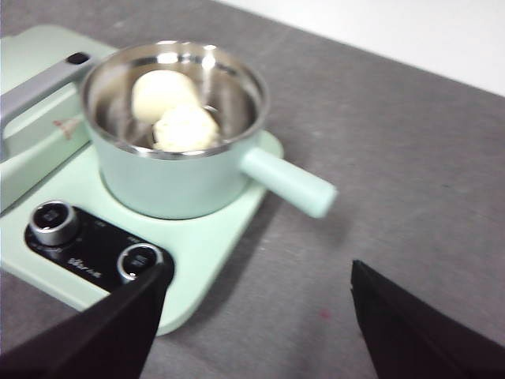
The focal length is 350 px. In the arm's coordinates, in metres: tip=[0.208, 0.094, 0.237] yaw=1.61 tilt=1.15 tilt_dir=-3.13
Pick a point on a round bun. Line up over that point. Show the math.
Round bun: at (186, 127)
Going straight down, the gripper lands: below the picture
Offset right in the picture: about -0.061 m
Offset up in the picture: about 0.192 m
Picture right, in the arm's axes = (cos(yaw), sin(yaw)) = (cos(1.61), sin(1.61)) = (-0.039, 0.999)
Picture up, in the arm's axes = (-sin(yaw), cos(yaw)) = (-0.999, -0.039)
Move = offset right * picture right + offset up * picture up = -0.061 * (-0.039, 0.999) + 0.192 * (-0.999, -0.039) = (-0.189, -0.068) m
New position = tip + move = (0.208, 0.094) + (-0.189, -0.068) = (0.019, 0.026) m
Length of the move = sqrt((-0.189)^2 + (-0.068)^2) = 0.201 m
Lined up already (within 0.02 m)? 0.201 >= 0.02, so no
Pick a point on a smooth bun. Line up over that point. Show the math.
Smooth bun: at (162, 90)
Going straight down, the gripper lands: below the picture
Offset right in the picture: about -0.088 m
Offset up in the picture: about 0.232 m
Picture right, in the arm's axes = (cos(yaw), sin(yaw)) = (cos(1.61), sin(1.61)) = (-0.039, 0.999)
Picture up, in the arm's axes = (-sin(yaw), cos(yaw)) = (-0.999, -0.039)
Move = offset right * picture right + offset up * picture up = -0.088 * (-0.039, 0.999) + 0.232 * (-0.999, -0.039) = (-0.228, -0.097) m
New position = tip + move = (0.208, 0.094) + (-0.228, -0.097) = (-0.020, -0.003) m
Length of the move = sqrt((-0.228)^2 + (-0.097)^2) = 0.248 m
Lined up already (within 0.02 m)? 0.248 >= 0.02, so no
